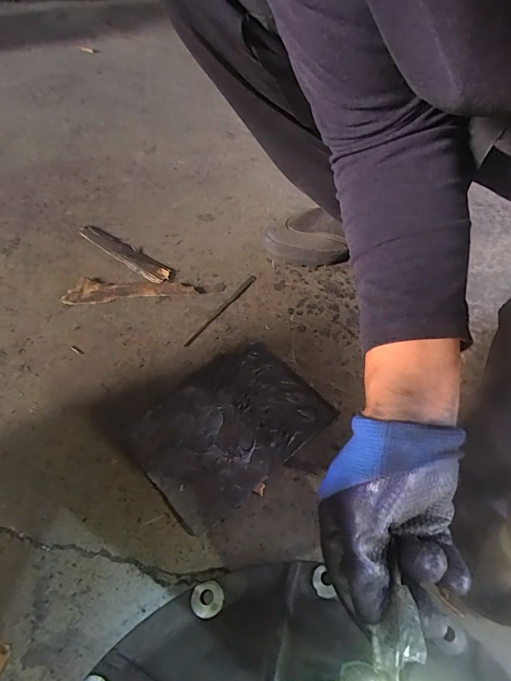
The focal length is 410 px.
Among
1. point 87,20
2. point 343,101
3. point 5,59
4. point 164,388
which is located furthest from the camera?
point 87,20

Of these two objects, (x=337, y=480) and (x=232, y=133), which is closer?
(x=337, y=480)

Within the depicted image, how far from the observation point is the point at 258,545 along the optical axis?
0.37 metres

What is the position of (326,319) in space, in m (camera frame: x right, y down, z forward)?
(0.094, -0.028, 0.546)

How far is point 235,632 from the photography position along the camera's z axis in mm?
294

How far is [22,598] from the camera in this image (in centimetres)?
33.4

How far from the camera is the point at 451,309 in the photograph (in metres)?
0.30

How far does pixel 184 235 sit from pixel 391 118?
1.284 feet

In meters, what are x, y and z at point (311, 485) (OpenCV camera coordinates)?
(0.055, 0.143, 0.410)

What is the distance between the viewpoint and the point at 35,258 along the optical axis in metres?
0.59

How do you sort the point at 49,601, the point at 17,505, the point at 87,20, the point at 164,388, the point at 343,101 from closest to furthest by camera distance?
the point at 343,101 < the point at 49,601 < the point at 17,505 < the point at 164,388 < the point at 87,20

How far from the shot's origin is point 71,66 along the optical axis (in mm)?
1017

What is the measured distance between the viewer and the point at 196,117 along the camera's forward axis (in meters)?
0.89

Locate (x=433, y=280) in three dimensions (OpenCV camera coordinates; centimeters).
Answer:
(13.0, -4.4, 30.3)

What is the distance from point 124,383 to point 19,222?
357mm

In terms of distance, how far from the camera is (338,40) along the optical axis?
0.853 ft

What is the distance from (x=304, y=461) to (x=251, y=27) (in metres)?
0.39

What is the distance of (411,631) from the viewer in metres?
0.24

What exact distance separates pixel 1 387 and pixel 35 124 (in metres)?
0.61

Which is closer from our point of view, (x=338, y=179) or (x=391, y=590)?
(x=391, y=590)

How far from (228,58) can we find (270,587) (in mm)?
451

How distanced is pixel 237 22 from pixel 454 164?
0.20 metres

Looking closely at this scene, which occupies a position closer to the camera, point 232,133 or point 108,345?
point 108,345
